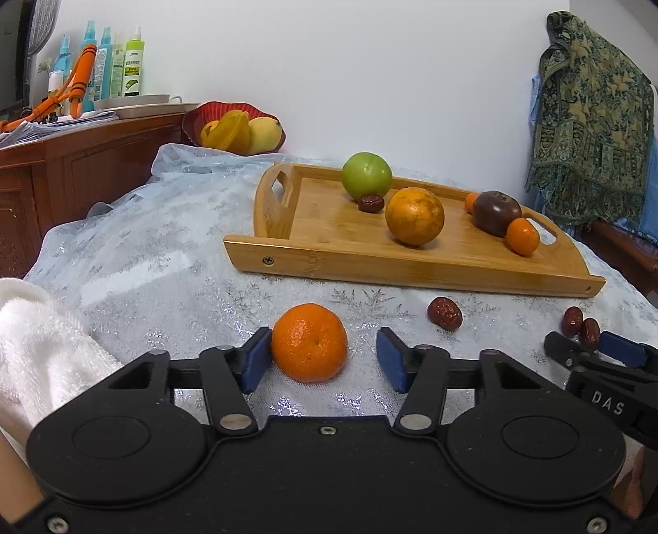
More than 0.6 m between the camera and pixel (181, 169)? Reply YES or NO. NO
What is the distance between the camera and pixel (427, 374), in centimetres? Roughly 8.4 cm from the viewpoint.
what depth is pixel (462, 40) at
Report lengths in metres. Maybe 0.602 m.
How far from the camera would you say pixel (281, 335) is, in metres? Depth: 0.147 m.
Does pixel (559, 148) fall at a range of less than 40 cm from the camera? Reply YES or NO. NO
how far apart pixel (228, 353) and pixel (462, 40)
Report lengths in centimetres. Roughly 88.2 cm.
